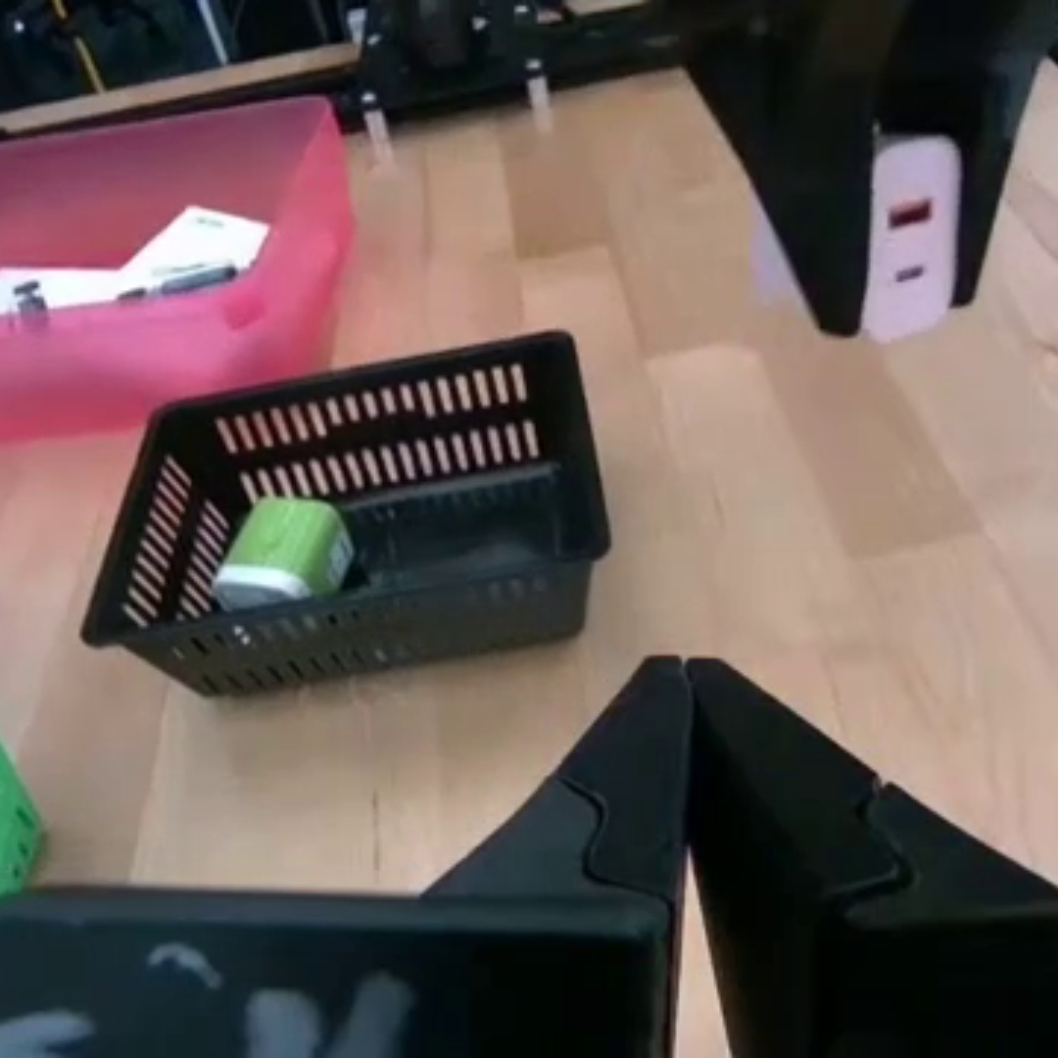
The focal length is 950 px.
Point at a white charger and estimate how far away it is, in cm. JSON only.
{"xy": [906, 230], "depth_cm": 20.9}
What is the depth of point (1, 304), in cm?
49.7
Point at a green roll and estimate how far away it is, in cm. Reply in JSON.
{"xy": [289, 551], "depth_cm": 31.2}
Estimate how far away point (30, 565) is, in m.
0.377
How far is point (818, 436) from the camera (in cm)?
36.1
